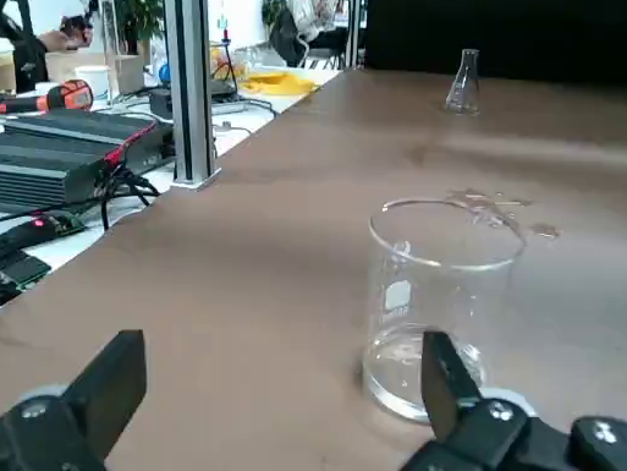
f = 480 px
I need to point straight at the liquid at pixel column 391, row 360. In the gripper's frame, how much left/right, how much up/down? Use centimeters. Right 5.6 cm and down 7.7 cm
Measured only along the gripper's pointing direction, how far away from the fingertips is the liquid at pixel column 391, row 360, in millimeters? 132 mm
